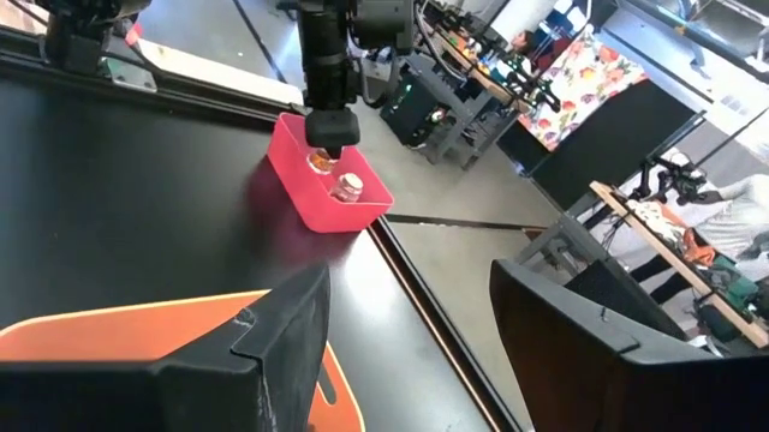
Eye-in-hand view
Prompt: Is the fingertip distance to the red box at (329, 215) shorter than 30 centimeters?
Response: no

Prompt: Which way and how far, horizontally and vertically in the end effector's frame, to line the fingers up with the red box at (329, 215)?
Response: left: 8.5 centimeters / down: 13.0 centimeters

